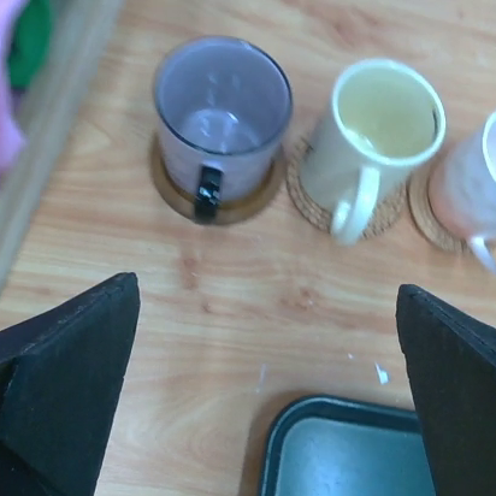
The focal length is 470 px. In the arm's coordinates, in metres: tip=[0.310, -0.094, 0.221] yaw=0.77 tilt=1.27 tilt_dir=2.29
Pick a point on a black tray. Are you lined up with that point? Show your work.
Black tray: at (346, 458)
Going straight down, the gripper lands at: (213, 364)
Offset right in the image ≈ 0.099 m
Offset up in the image ≈ -0.061 m
Image right, in the arm's axes = (cos(yaw), sin(yaw)) = (cos(0.77), sin(0.77)) = (0.718, 0.696)
Image up, in the arm's axes = (-sin(yaw), cos(yaw)) = (-0.696, 0.718)
Move = offset right × image right + offset up × image up = 0.099 × (0.718, 0.696) + (-0.061) × (-0.696, 0.718) = (0.114, 0.025) m
Target = tip + move = (0.310, -0.094) + (0.114, 0.025) = (0.424, -0.069) m
Length of the move = √(0.114² + 0.025²) = 0.117 m
Lined up (within 0.02 m)? 0.117 ≥ 0.02, so no
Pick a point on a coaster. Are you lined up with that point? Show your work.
Coaster: at (307, 210)
Going straight down, the gripper lands at: (213, 364)
Offset right in the image ≈ 0.067 m
Offset up in the image ≈ 0.125 m
Image right, in the arm's axes = (cos(yaw), sin(yaw)) = (cos(0.77), sin(0.77)) = (0.718, 0.696)
Image up, in the arm's axes = (-sin(yaw), cos(yaw)) = (-0.696, 0.718)
Move = offset right × image right + offset up × image up = 0.067 × (0.718, 0.696) + 0.125 × (-0.696, 0.718) = (-0.039, 0.136) m
Target = tip + move = (0.310, -0.094) + (-0.039, 0.136) = (0.271, 0.042) m
Length of the move = √((-0.039)² + 0.136²) = 0.141 m
Lined up (within 0.02 m)? 0.141 ≥ 0.02, so no
